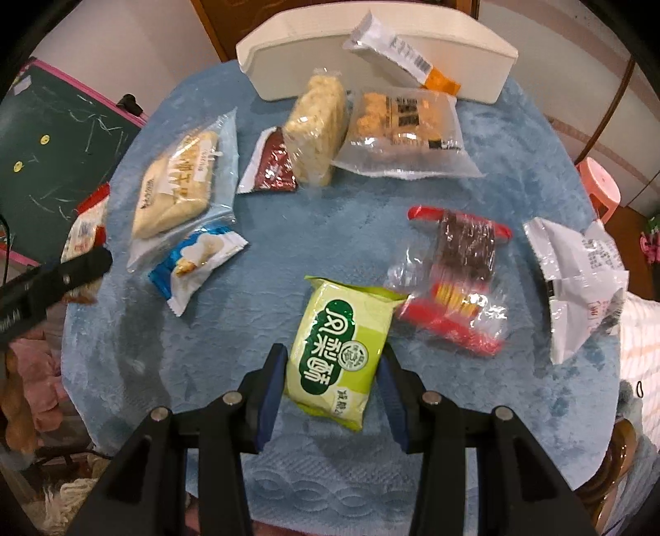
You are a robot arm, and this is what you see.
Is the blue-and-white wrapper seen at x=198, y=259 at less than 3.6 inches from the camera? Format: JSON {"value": false}
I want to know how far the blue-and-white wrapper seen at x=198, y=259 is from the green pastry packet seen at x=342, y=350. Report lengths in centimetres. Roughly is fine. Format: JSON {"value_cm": 13}
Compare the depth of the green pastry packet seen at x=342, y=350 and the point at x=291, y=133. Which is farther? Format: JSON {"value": "point at x=291, y=133"}
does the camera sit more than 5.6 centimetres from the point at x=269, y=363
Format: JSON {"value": true}
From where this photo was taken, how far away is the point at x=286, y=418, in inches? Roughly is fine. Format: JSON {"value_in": 6}
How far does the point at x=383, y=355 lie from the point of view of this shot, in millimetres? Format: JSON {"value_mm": 107}
